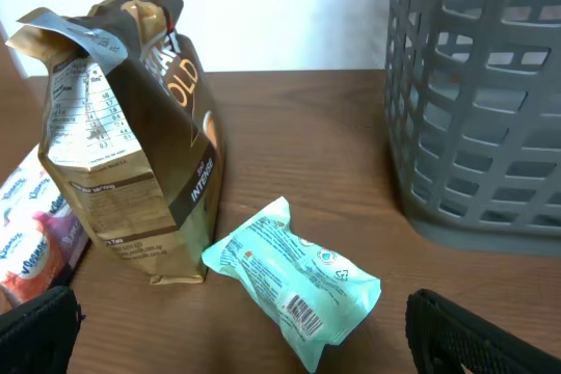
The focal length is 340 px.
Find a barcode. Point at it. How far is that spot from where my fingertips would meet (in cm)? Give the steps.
Where the fingertips would meet: at (237, 307), depth ≈ 9.5 cm
Barcode: at (306, 320), depth ≈ 20.5 cm
Ahead = object depth - fingertip depth = 20.5 - 9.5 = 11.0 cm
Right of the fingertips ≈ 4.1 cm
Down from the fingertips ≈ 4.7 cm
Total distance = sqrt(ahead^2 + right^2 + down^2) = sqrt(11.0^2 + 4.1^2 + 4.7^2) = 12.6 cm
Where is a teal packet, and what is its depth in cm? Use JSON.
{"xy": [316, 294], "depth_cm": 21.3}
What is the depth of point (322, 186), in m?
0.35
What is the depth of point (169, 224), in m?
0.23
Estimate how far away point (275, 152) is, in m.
0.41
